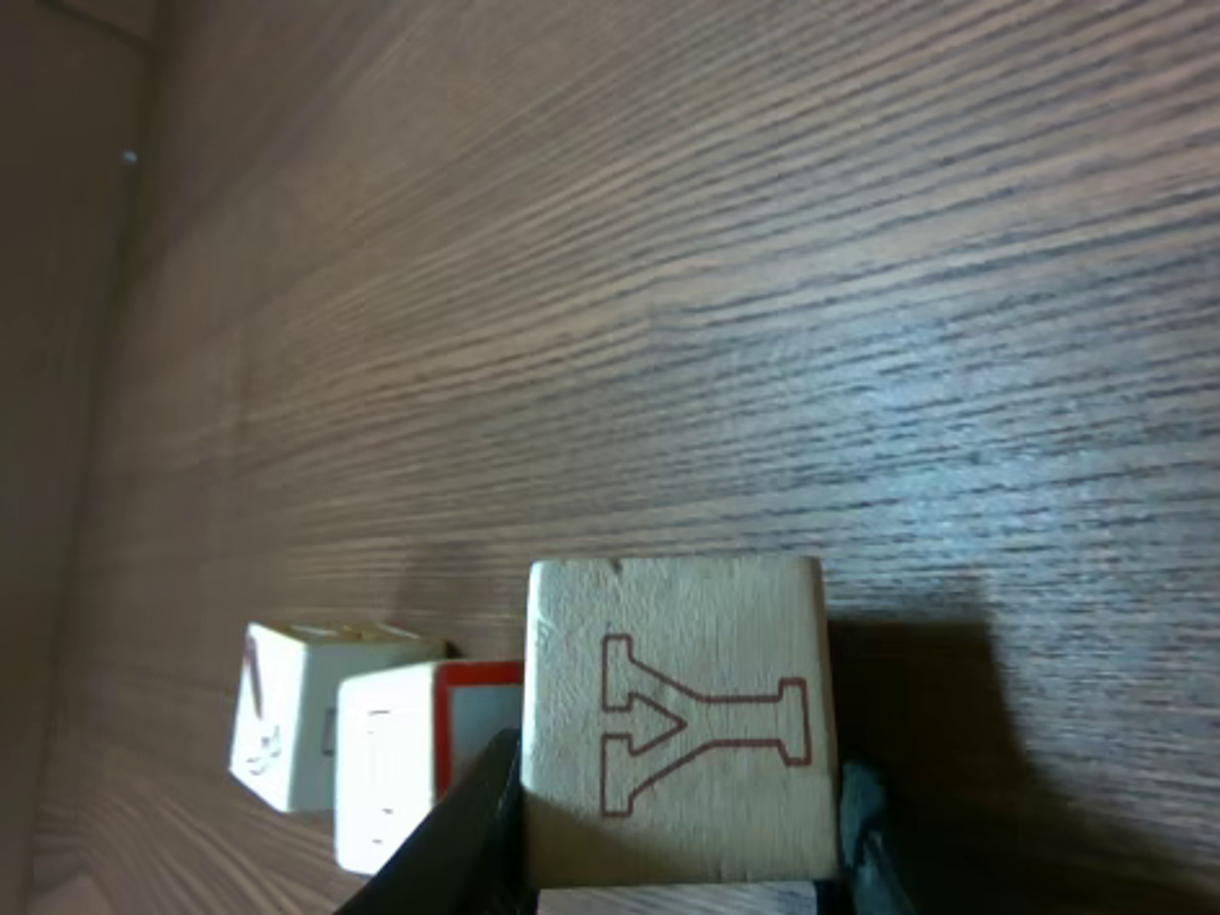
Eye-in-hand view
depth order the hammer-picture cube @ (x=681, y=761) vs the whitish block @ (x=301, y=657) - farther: The whitish block.
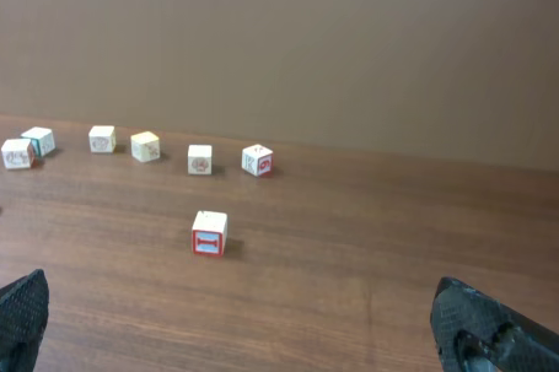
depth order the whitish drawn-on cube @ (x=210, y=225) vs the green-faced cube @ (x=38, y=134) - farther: The green-faced cube.
